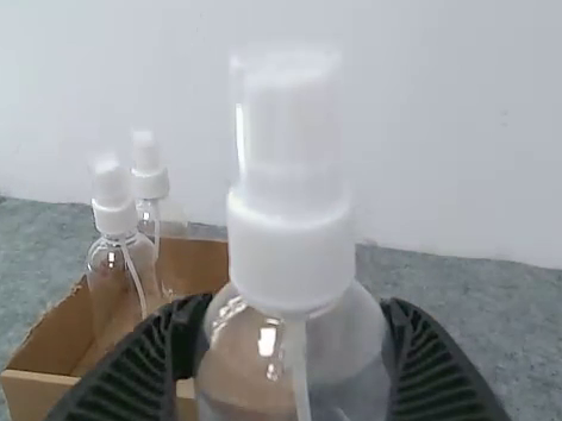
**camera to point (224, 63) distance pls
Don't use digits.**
Forty-seven centimetres

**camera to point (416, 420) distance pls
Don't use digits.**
Nine centimetres

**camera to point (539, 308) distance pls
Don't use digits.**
Forty-one centimetres

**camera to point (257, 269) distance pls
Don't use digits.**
Nine centimetres

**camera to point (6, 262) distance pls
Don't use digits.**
Forty-eight centimetres

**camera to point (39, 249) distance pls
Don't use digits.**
Fifty centimetres

